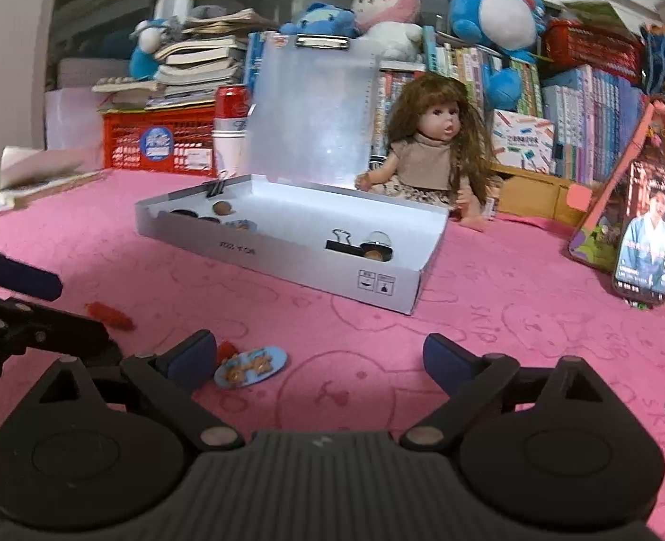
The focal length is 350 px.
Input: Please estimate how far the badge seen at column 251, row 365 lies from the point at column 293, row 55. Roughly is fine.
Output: 59 centimeters
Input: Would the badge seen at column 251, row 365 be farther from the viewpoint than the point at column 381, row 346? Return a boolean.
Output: false
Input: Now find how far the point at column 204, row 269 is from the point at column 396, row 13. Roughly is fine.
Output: 63 centimeters
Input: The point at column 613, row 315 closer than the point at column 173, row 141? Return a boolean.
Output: true
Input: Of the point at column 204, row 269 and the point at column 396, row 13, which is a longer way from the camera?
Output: the point at column 396, row 13
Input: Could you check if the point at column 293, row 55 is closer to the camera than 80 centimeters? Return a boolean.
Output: true
